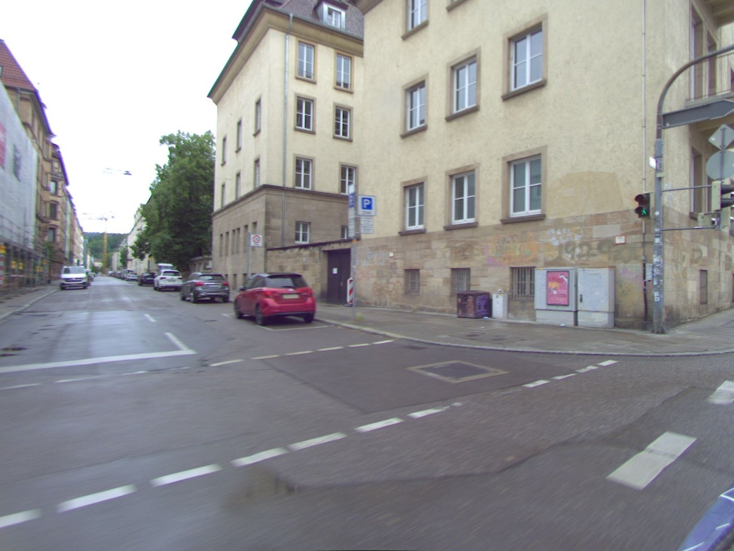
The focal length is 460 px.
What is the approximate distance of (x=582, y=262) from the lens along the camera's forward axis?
12.1 m

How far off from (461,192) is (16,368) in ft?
45.4

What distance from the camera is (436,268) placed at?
53.8 ft

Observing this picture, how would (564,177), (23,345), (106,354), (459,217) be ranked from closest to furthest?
(106,354)
(23,345)
(564,177)
(459,217)

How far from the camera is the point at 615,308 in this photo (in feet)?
36.9

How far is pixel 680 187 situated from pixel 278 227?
73.3ft

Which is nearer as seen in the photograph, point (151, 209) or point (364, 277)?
point (364, 277)

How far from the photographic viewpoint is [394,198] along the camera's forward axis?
18400 mm

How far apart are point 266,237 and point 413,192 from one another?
12581 mm

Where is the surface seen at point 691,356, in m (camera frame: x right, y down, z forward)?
(5.61, 1.34, 7.86)

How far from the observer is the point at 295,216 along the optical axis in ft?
95.4

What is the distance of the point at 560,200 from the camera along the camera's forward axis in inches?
497

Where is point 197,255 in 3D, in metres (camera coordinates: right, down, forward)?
(-19.64, -2.26, 52.78)

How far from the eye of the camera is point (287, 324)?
12.8 m

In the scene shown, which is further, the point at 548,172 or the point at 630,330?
the point at 548,172

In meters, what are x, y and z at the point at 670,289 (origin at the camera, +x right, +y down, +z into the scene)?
(7.10, 0.32, 10.63)

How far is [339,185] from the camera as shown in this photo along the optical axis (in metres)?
30.8

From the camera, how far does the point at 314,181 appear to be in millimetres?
29814

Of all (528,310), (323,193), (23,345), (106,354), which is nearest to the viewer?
(106,354)

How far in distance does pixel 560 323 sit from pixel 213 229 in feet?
113

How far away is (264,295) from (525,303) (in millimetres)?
7595

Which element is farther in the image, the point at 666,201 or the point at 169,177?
the point at 169,177

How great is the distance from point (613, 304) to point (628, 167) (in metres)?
3.28
